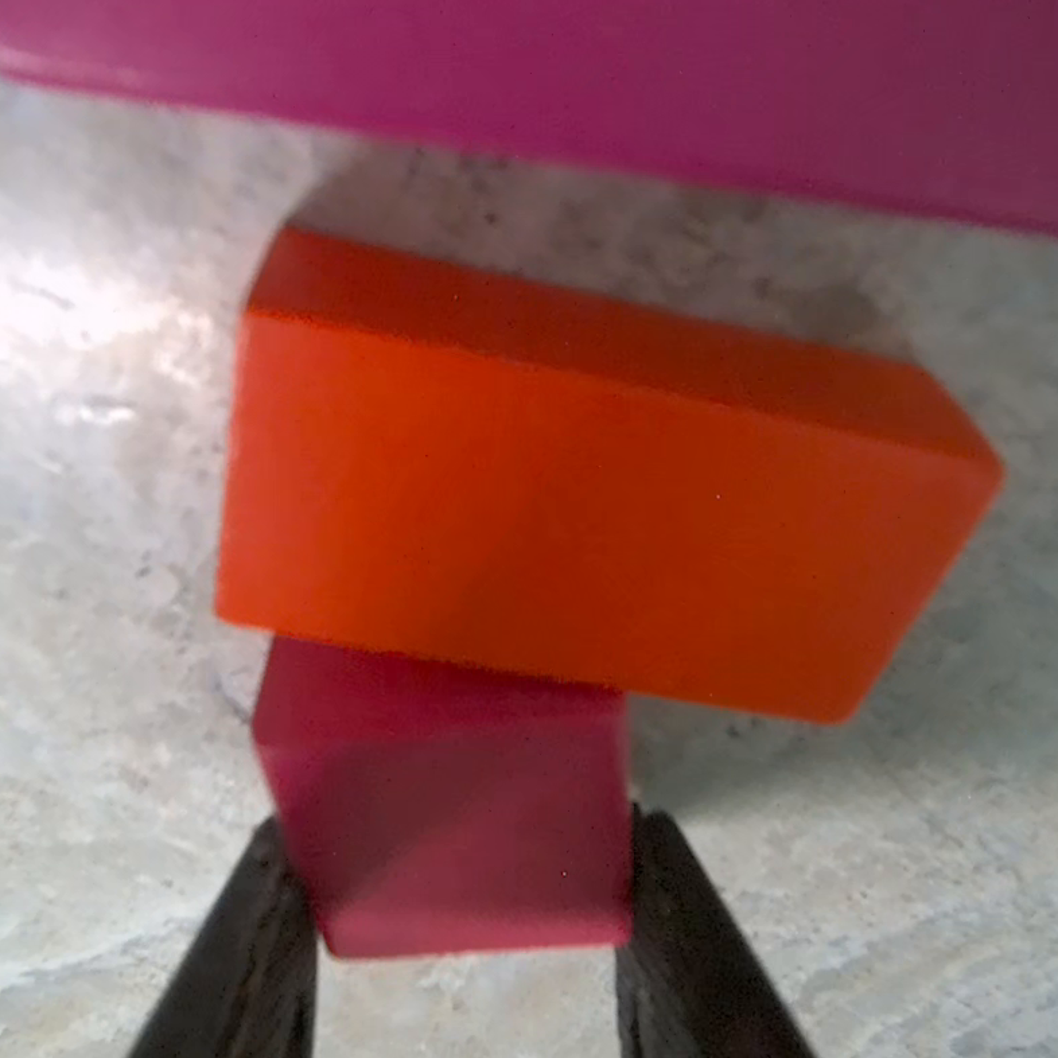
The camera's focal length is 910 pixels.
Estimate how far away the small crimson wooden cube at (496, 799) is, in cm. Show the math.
True span ≈ 3.1 cm
Edges: (273, 799), (629, 799)
Apparent span = 629 - 273 = 356 px
Depth = focal length * true span / apparent span = 910 * 3.1 / 356 = 7.9 cm
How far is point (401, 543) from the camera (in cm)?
6.6
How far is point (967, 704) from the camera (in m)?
0.093
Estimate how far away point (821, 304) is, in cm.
7.1
